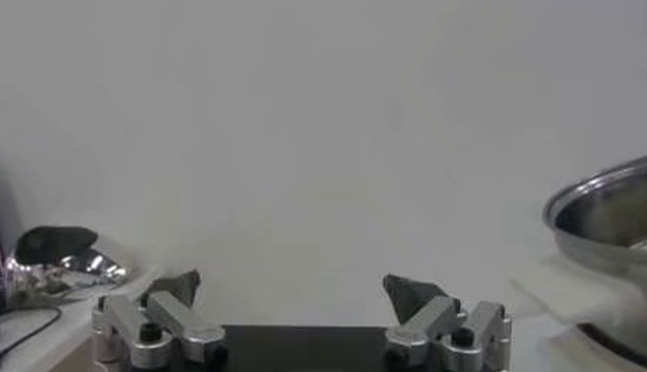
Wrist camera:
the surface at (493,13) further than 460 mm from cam yep
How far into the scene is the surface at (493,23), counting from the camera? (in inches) 24.4 in
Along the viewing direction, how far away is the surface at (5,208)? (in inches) 26.8 in
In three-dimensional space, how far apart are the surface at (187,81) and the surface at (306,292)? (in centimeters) 34.3 cm
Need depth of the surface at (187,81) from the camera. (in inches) 25.3 in
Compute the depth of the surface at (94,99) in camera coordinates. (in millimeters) 652 mm
